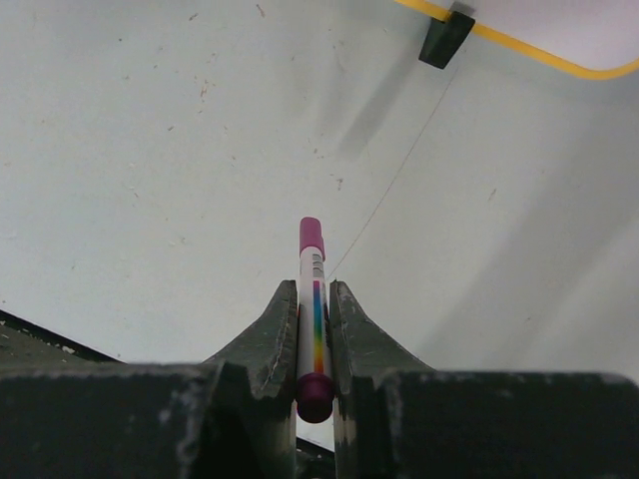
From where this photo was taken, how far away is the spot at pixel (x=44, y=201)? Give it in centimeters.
about 25.8 centimeters
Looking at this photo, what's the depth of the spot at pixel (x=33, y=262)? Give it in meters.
about 0.269 meters
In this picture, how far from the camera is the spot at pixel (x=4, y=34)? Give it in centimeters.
about 23.0 centimeters
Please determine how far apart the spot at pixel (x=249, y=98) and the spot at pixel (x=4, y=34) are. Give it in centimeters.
about 13.4 centimeters
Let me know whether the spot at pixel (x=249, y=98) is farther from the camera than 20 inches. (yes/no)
no
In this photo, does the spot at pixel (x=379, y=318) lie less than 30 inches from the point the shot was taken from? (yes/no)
yes
